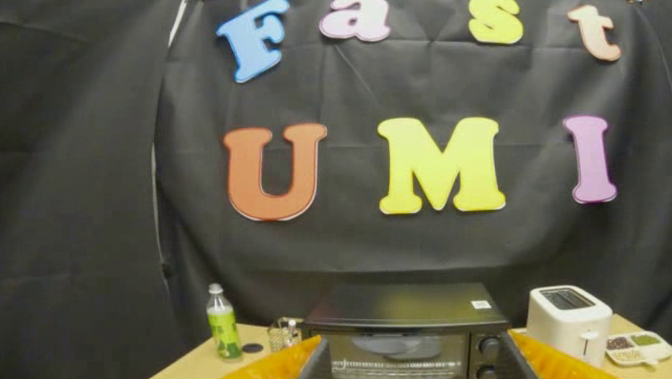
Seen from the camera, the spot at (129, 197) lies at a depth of 89 centimeters.
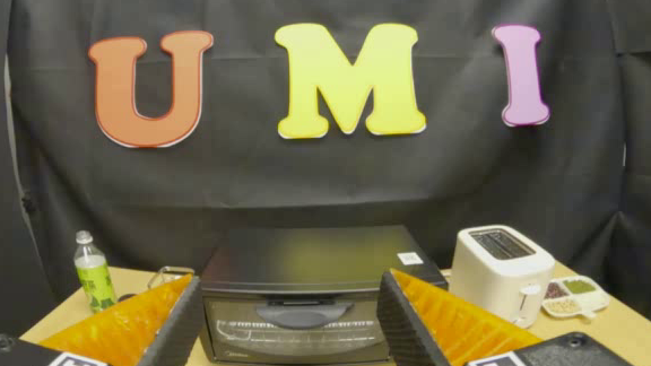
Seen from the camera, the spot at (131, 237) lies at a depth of 80 centimeters.
